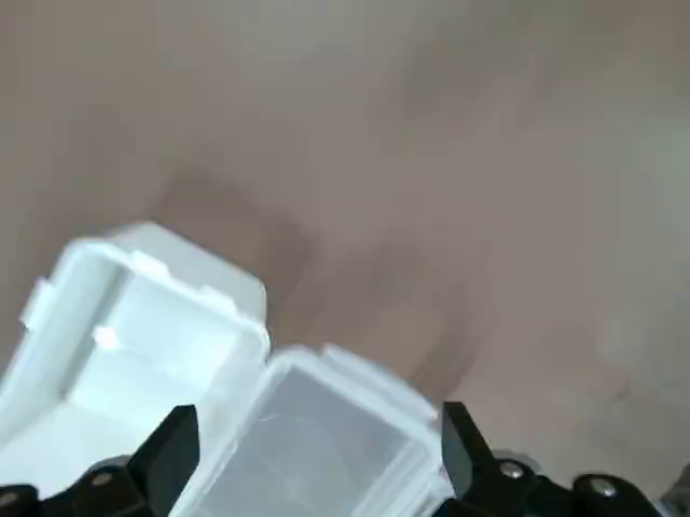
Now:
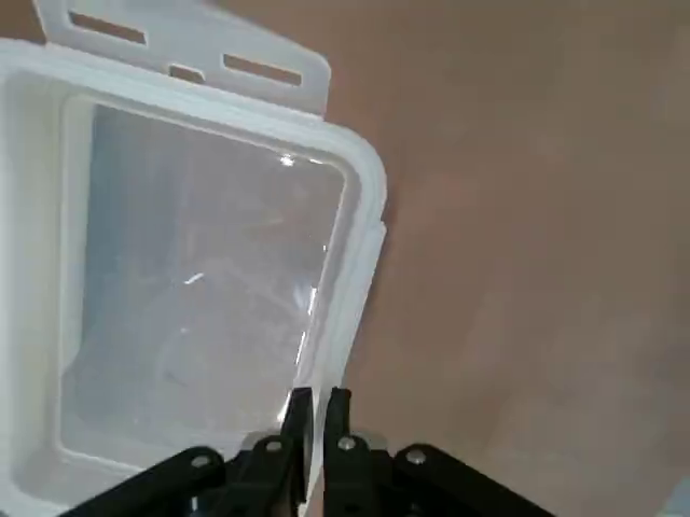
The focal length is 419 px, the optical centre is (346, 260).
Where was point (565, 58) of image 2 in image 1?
[535, 339]
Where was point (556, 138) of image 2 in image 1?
[519, 379]
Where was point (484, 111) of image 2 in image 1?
[482, 355]
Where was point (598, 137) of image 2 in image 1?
[543, 384]
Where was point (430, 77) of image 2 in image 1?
[457, 330]
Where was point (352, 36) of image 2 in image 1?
[420, 299]
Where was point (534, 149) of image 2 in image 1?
[504, 382]
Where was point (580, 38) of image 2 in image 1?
[545, 331]
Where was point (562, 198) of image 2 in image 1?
[513, 413]
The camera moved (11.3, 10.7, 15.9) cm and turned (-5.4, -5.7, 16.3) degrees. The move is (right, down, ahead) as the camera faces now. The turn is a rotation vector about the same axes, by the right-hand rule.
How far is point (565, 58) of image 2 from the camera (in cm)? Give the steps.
Match in image 1: (535, 339)
Lens distortion: small
With the camera's turn undone = (535, 339) rotated by (5.4, 5.7, -16.3) degrees = (596, 238)
Disparity in y = 238 - 58 = 180 px
Pixels from centre = 238 - 260 = -22 px
Depth = (focal length × move down - pixels from centre × move ahead) / disparity = (419 × 10.7 - (-22) × 15.9) / 180 = (4483.3 - (-349.8)) / 180 = 4833.1 / 180 = 26.9 cm
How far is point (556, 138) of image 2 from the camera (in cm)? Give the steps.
Match in image 1: (519, 379)
Lens distortion: small
With the camera's turn undone = (519, 379) rotated by (5.4, 5.7, -16.3) degrees = (588, 282)
Disparity in y = 282 - 138 = 144 px
Pixels from centre = 282 - 260 = 22 px
Depth = (focal length × move down - pixels from centre × move ahead) / disparity = (419 × 10.7 - 22 × 15.9) / 144 = (4483.3 - 349.8) / 144 = 4133.5 / 144 = 28.7 cm
